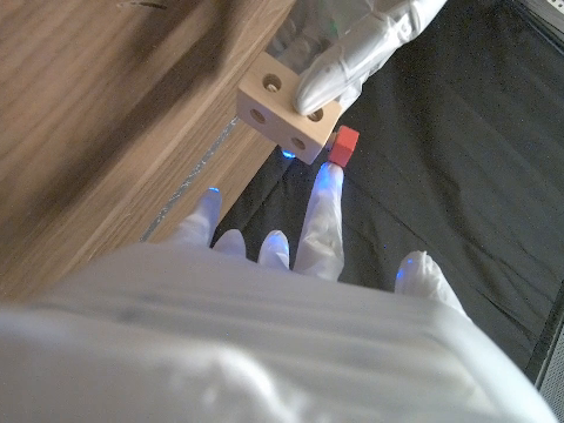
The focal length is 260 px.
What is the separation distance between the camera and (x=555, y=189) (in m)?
0.72

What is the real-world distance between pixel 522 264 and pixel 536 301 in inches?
3.47

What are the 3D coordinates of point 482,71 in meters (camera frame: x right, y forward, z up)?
(0.601, 0.775, 0.388)

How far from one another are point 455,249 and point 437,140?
277 millimetres

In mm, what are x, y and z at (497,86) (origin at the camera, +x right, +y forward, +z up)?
(645, 771, 345)

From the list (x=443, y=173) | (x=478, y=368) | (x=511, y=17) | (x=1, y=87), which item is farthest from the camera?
(x=511, y=17)

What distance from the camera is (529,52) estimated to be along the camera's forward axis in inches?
31.83

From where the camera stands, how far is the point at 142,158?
0.25m

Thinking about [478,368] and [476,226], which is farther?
[476,226]

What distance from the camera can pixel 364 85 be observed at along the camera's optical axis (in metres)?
0.72

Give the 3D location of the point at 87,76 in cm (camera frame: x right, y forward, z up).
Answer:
(-11.7, 16.5, 7.5)

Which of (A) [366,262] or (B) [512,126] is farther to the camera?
(B) [512,126]

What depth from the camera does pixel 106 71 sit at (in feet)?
0.57

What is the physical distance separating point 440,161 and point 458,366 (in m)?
0.77

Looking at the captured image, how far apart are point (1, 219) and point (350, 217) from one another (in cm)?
57.8

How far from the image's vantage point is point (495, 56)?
79.1cm

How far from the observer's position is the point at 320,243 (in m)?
0.12

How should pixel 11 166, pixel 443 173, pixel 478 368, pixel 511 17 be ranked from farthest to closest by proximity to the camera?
1. pixel 511 17
2. pixel 443 173
3. pixel 11 166
4. pixel 478 368

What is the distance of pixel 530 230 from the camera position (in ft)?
2.25

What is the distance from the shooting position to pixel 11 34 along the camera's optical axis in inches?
4.94

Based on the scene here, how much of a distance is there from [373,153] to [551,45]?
73.7cm
